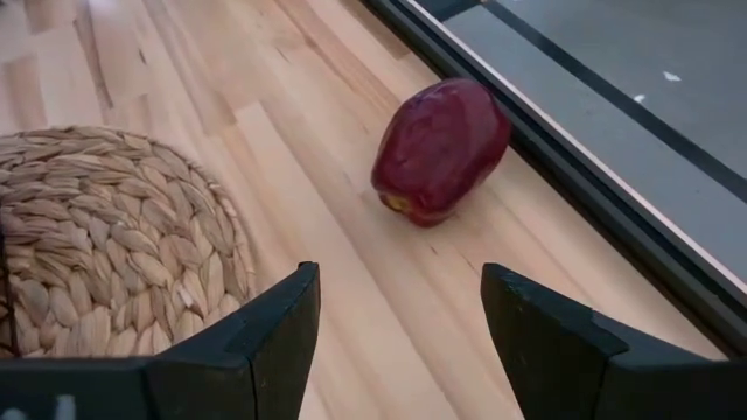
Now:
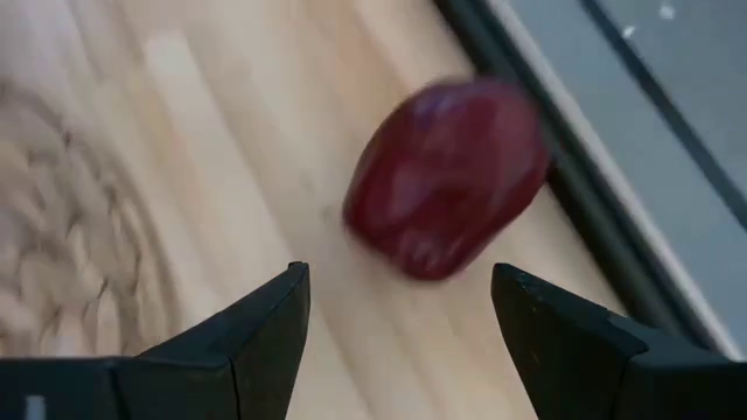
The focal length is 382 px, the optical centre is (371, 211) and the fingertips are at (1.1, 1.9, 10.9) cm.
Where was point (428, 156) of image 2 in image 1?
[421, 128]
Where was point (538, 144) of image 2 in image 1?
[497, 111]
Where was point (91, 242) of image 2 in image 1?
[204, 225]
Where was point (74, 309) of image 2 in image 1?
[193, 267]
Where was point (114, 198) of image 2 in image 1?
[218, 199]
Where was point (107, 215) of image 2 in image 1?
[214, 209]
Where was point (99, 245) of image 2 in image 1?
[209, 227]
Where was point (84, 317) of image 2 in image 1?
[200, 271]
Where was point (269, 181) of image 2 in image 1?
[320, 181]
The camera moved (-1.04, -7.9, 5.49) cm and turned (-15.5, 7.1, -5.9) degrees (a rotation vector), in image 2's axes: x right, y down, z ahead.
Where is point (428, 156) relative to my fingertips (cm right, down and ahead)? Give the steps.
Match in image 1: (421, 128)
Lens distortion: small
With the camera's turn undone = (421, 128) rotated by (15.5, -7.1, 5.9) degrees = (390, 15)
Disparity in y = 15 - 156 = -141 px
Pixels from centre = 15 - 211 = -196 px
Depth = (focal length · move down - pixels from centre · move ahead) / disparity = (382 · (-7.9) - (-196) · 5.49) / (-141) = (-3017.8 - (-1076.04)) / (-141) = -1941.76 / (-141) = 13.8 cm
Right of the camera = (x - centre x) · depth / focal length = (428 - 371) · 13.8 / 382 = 2.1 cm
Down from the camera = (y - centre y) · depth / focal length = (156 - 211) · 13.8 / 382 = -2.0 cm
Offset = (right, down, depth) - fingertips = (2.1, -2.0, 13.8) - (1.1, 1.9, 10.9) = (1.0, -3.9, 2.9) cm
Would the fingertips close on that exact spot? no
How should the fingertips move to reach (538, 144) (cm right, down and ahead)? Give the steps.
Match in image 1: (497, 111)
Lens distortion: small
With the camera's turn undone = (497, 111) rotated by (15.5, -7.1, 5.9) degrees = (473, 8)
Disparity in y = 8 - 144 = -136 px
Pixels from centre = 8 - 211 = -203 px
Depth = (focal length · move down - pixels from centre · move ahead) / disparity = (382 · (-7.9) - (-203) · 5.49) / (-136) = (-3017.8 - (-1114.47)) / (-136) = -1903.33 / (-136) = 14.0 cm
Right of the camera = (x - centre x) · depth / focal length = (538 - 371) · 14.0 / 382 = 6.1 cm
Down from the camera = (y - centre y) · depth / focal length = (144 - 211) · 14.0 / 382 = -2.5 cm
Offset = (right, down, depth) - fingertips = (6.1, -2.5, 14.0) - (1.1, 1.9, 10.9) = (5.0, -4.4, 3.1) cm
Would the fingertips close on that exact spot? no
